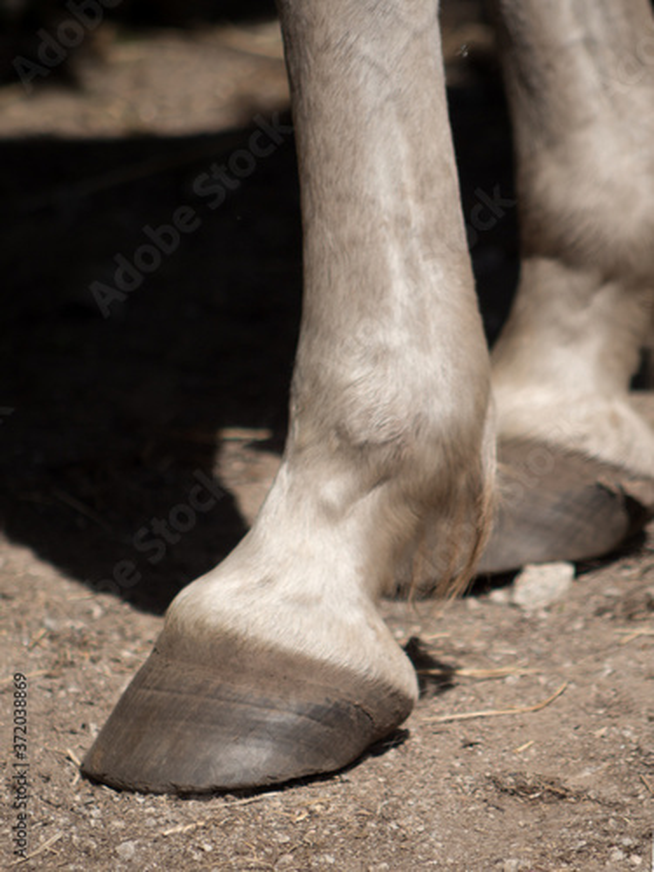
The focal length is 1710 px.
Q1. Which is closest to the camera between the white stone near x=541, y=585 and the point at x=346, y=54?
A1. The point at x=346, y=54 is closest.

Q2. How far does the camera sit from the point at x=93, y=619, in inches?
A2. About 28.9 inches.

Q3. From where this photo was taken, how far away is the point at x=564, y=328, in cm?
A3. 77.5 centimeters, roughly.

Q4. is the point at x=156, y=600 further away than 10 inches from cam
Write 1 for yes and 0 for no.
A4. 1

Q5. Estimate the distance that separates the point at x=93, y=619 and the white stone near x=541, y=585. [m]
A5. Around 0.197 meters.

